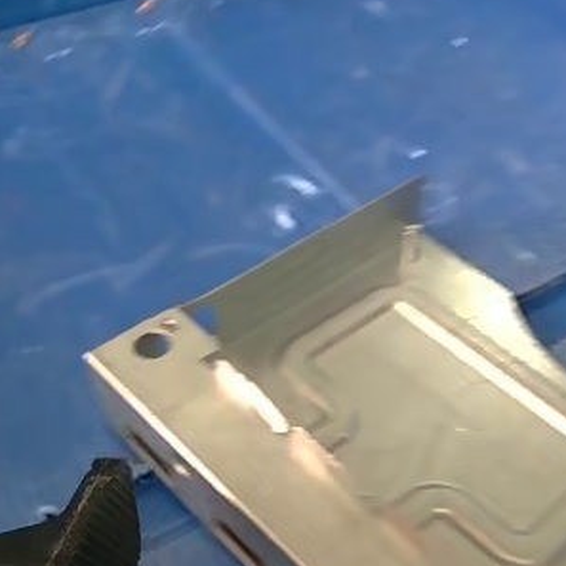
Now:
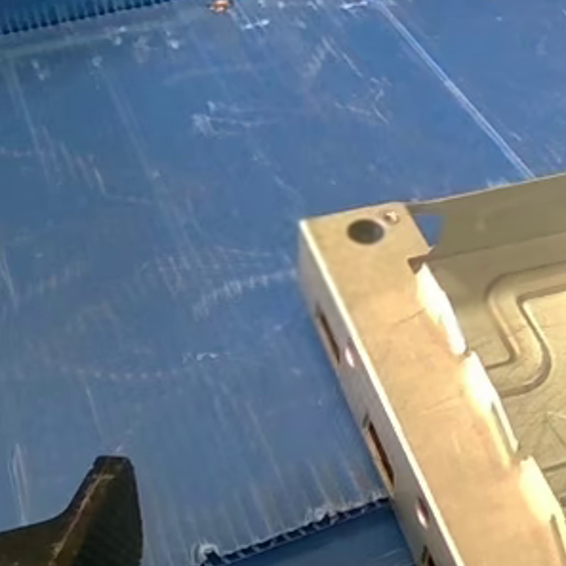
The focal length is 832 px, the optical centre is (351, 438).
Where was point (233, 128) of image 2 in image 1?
[41, 149]
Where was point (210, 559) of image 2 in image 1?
[49, 517]
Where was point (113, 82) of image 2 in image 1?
out of view
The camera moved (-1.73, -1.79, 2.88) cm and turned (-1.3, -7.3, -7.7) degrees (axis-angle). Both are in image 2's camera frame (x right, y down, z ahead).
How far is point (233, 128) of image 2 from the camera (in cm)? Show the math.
Same point in image 1: (41, 149)
Lens distortion: small
Corrected for the turn = (41, 149) rotated by (1.3, 7.3, 7.7) degrees = (195, 107)
Shift in x = 195 - 233 = -38 px
Pixels from centre = 195 - 351 = -156 px
Depth = (focal length * move right - pixels from centre * move ahead) / shift = (832 * (-1.73) - (-156) * 2.88) / (-38) = (-1439.36 - (-449.28)) / (-38) = -990.08 / (-38) = 26.1 cm
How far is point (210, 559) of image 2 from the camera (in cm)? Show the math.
Same point in image 1: (49, 517)
Lens distortion: small
Corrected for the turn = (49, 517) rotated by (1.3, 7.3, 7.7) degrees = (158, 463)
Shift in y = 463 - 559 = -96 px
Pixels from centre = 463 - 438 = 25 px
Depth = (focal length * move down - pixels from centre * move ahead) / shift = (832 * (-1.79) - 25 * 2.88) / (-96) = (-1489.28 - 72) / (-96) = -1561.28 / (-96) = 16.3 cm
